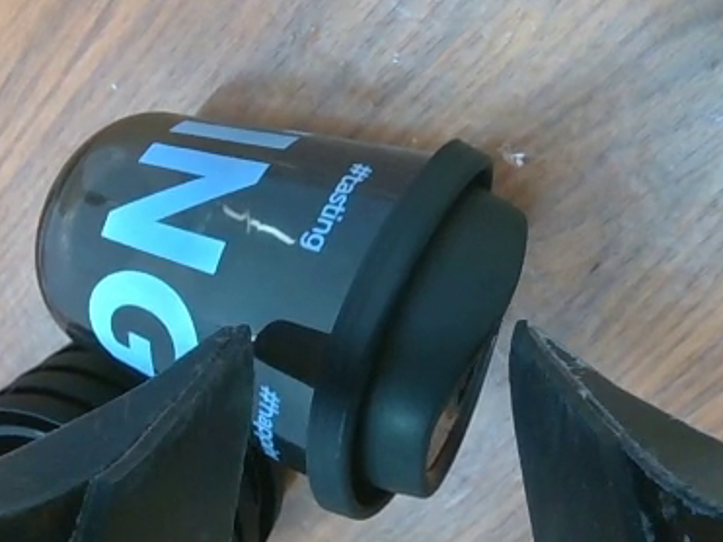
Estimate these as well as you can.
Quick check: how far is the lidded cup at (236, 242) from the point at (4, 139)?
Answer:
~13.0 cm
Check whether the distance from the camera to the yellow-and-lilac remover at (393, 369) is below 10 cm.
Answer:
This image doesn't seem to have a yellow-and-lilac remover in it.
